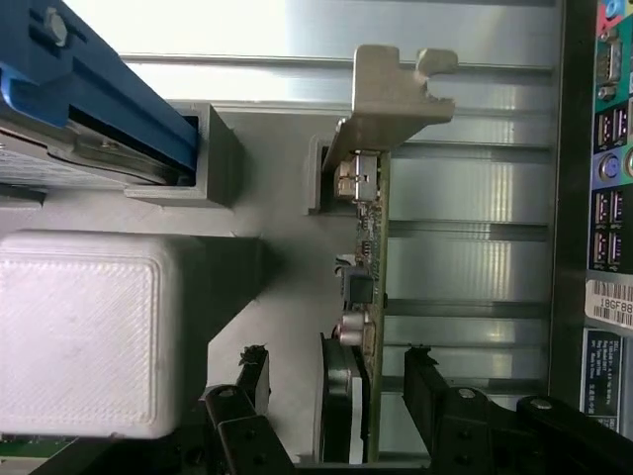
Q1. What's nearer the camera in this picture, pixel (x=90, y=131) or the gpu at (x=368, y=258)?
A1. I'd say pixel (x=90, y=131).

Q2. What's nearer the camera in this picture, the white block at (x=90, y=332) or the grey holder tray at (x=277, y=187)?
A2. I'd say the white block.

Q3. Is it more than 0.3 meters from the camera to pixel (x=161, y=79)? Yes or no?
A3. no

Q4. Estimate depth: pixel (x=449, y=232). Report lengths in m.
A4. About 0.194 meters.

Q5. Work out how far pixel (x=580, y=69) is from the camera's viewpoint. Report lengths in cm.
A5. Somewhere near 17.6 centimeters.

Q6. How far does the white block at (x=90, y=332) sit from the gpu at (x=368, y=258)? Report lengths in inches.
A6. Close to 3.5 inches.

